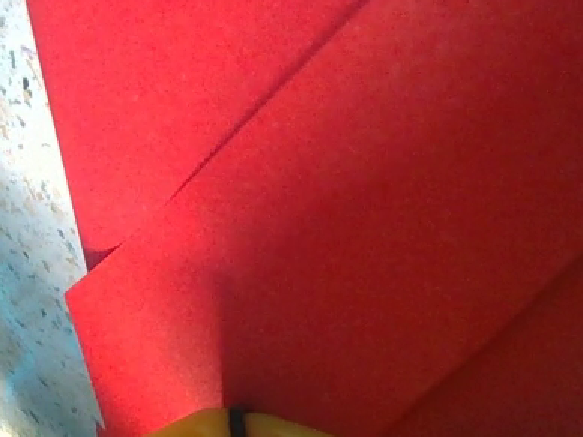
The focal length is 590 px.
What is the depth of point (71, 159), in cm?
9.0
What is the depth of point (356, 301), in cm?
6.5
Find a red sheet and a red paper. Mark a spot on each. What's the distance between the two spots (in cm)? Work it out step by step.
Red sheet: at (523, 78), depth ≈ 4.4 cm
Red paper: at (169, 30), depth ≈ 6.5 cm
Gap in the image plane ≈ 3.1 cm
Depth gap = 6.5 - 4.4 = 2.1 cm
Straight-line distance = sqrt(gap in the image plane^2 + depth gap^2) = sqrt(3.1^2 + 2.1^2) = 3.7 cm
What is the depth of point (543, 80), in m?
0.043
